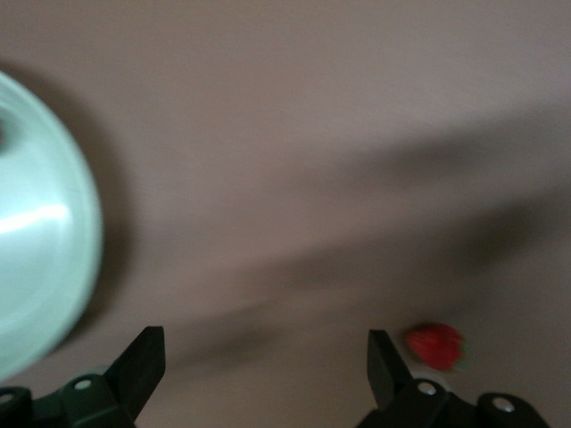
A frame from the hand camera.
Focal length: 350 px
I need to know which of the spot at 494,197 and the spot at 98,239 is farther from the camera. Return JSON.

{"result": "spot at 494,197"}

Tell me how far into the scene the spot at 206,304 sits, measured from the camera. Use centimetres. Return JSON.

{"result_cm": 23.4}

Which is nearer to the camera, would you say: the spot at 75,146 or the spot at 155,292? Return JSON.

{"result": "spot at 75,146"}

